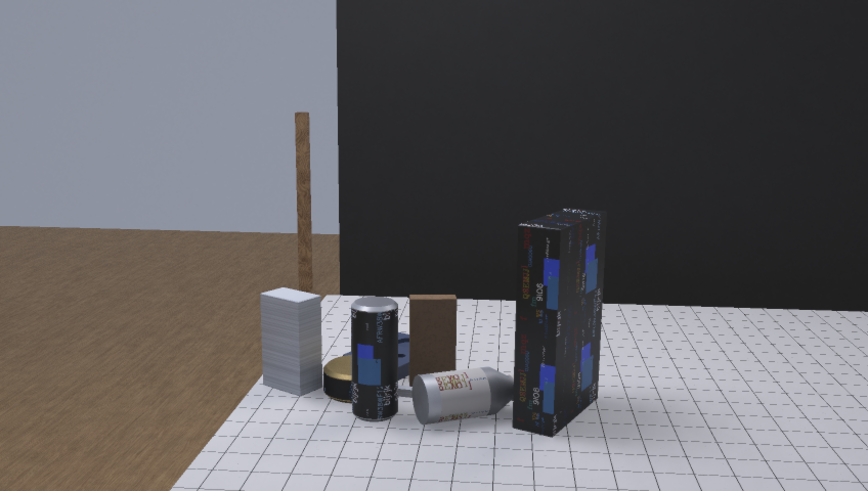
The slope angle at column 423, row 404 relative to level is 90°.
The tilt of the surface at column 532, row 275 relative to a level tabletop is 90°.
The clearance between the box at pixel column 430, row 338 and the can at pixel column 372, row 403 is 6.5 centimetres.
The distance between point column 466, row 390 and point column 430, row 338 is 12.5 centimetres.
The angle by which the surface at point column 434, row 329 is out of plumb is 0°.
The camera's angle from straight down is 78°.
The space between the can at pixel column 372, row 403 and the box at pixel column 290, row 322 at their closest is 7.9 centimetres.
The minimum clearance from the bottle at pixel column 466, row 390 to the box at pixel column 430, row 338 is 6.2 centimetres.
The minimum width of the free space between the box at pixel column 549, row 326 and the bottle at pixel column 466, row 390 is 0.6 centimetres.
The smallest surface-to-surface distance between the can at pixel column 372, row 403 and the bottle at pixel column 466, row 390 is 1.6 centimetres.
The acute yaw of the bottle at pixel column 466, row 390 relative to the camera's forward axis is 69°.
